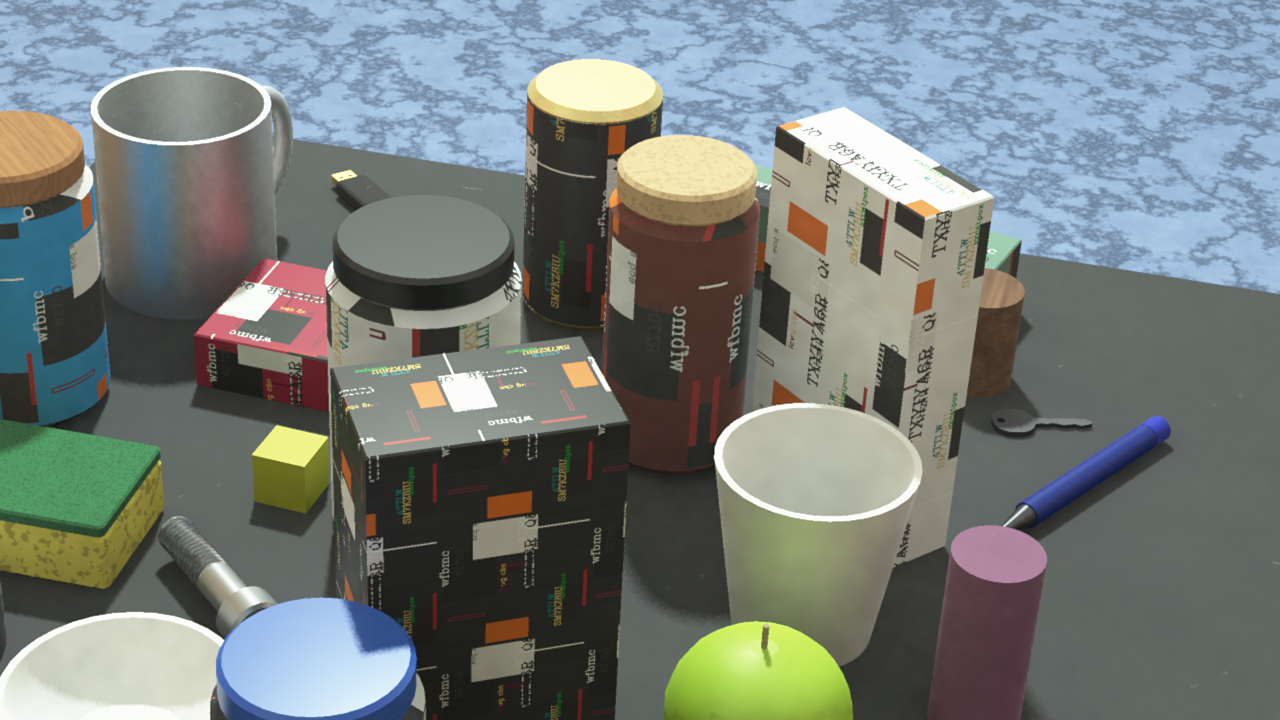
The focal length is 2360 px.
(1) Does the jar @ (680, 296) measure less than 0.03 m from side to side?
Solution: No
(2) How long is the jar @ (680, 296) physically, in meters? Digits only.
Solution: 0.154
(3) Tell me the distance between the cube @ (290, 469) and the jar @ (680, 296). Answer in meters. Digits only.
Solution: 0.186
